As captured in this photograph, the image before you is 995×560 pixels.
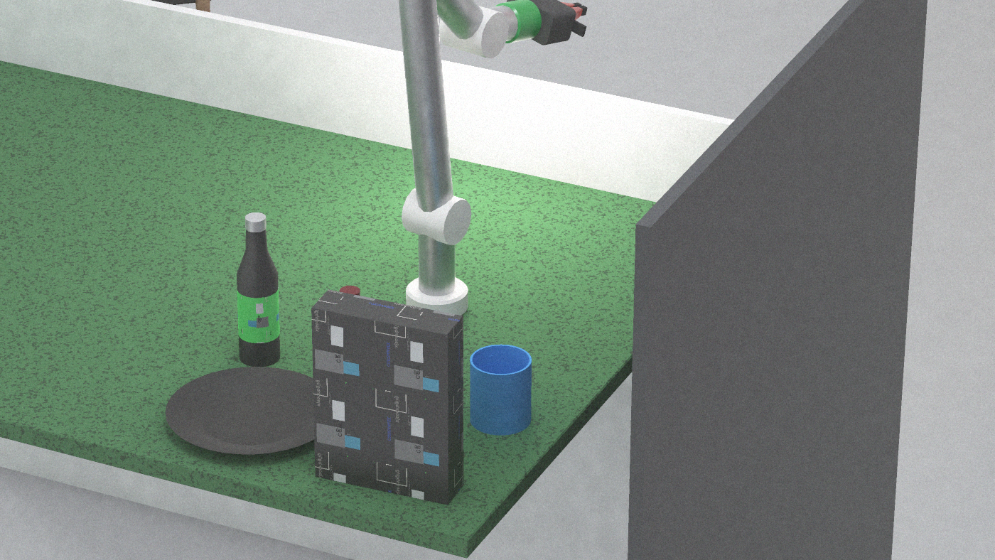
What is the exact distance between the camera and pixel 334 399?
507.7 cm

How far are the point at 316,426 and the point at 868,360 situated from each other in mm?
981

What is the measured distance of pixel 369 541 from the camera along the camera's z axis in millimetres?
6450

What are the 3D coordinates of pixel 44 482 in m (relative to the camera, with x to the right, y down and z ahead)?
(-0.818, 0.365, 6.706)

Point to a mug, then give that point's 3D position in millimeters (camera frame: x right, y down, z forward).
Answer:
(500,389), at (4, 154, 5215)

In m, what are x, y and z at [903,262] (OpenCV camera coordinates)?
(0.625, -0.027, 5.718)

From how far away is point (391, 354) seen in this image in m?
5.006

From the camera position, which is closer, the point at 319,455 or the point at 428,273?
the point at 319,455

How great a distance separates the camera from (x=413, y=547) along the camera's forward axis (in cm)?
641.3

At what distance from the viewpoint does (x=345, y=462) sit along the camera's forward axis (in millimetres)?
5119

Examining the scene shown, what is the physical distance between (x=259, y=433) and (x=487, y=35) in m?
0.691

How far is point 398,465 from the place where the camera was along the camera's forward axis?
16.690 feet

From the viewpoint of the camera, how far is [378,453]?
509.0 cm

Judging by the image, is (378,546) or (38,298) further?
(378,546)

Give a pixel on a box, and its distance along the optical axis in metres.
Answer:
(388, 396), 5.040 metres

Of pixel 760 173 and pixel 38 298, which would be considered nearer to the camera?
pixel 760 173

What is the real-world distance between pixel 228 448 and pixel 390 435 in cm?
26.0

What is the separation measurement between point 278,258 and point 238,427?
51.6 cm

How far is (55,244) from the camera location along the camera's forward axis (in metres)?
5.752
